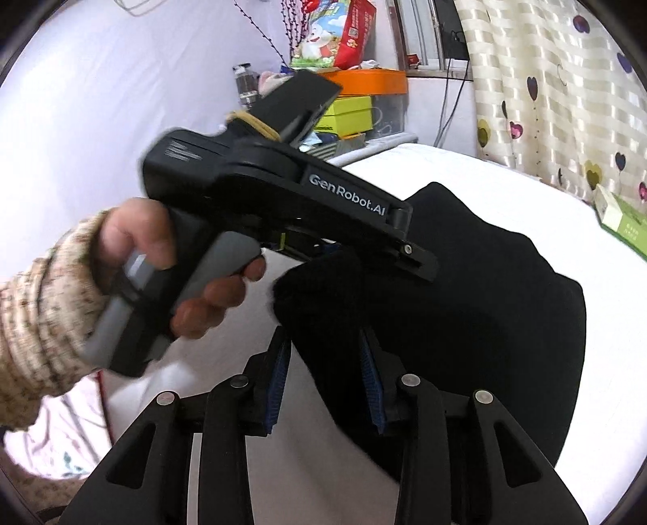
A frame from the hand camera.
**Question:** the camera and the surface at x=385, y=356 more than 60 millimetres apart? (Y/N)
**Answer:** Y

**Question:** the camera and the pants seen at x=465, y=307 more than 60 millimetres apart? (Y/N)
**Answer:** Y

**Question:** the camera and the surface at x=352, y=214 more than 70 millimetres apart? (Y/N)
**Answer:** Y

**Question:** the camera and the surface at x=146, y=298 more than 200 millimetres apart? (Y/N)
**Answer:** N

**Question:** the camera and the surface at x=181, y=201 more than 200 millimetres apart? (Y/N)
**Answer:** N

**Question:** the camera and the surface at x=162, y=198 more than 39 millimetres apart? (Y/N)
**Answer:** Y

